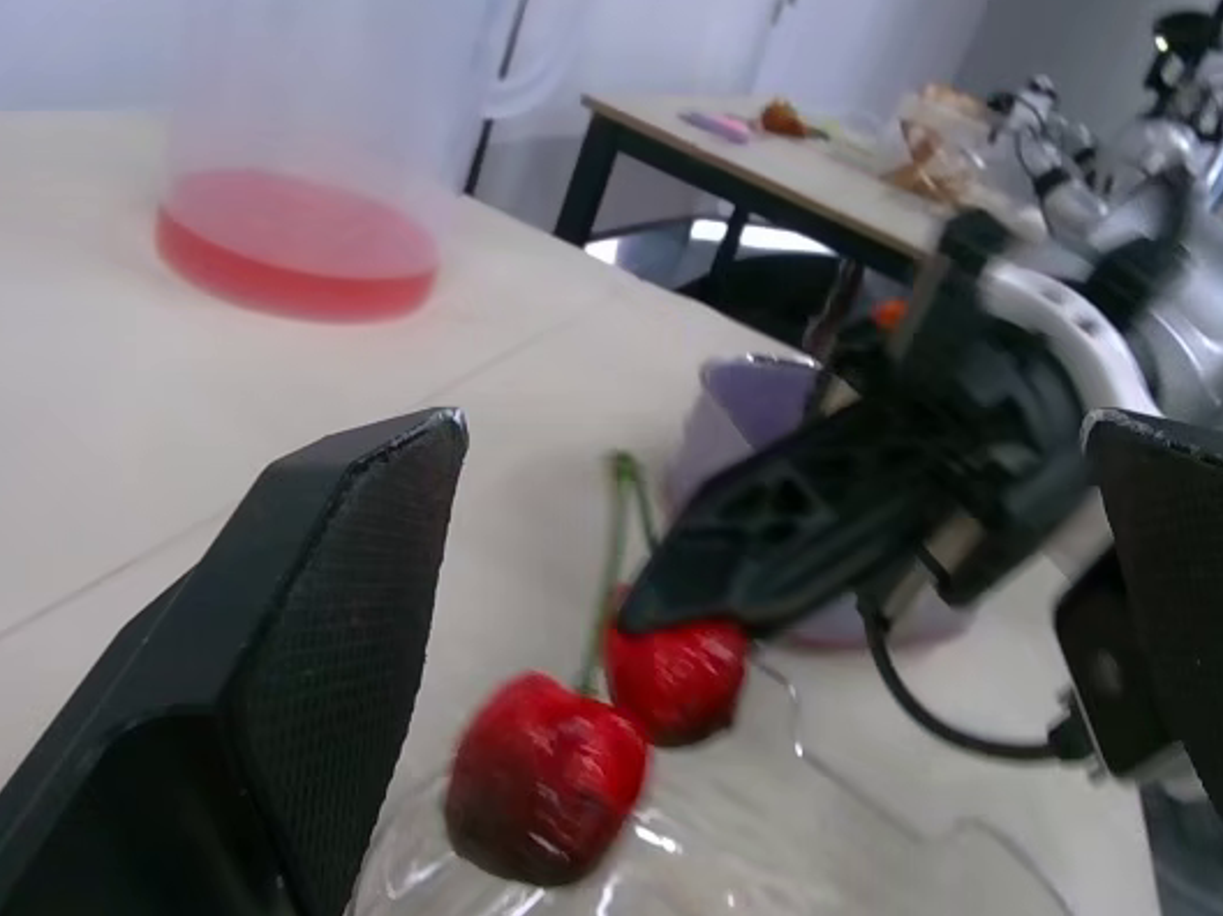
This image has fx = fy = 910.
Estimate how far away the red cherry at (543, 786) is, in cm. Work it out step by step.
Actual span ≈ 2.4 cm
Edge pixels: (457, 746), (623, 823)
Apparent span = √((623 - 457)² + (823 - 746)²) = 183 px
Depth = focal length · actual span / apparent span = 910 · 2.4 / 183 = 11.9 cm
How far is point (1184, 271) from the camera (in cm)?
21.1
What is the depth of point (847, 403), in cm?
18.8
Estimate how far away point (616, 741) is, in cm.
12.0
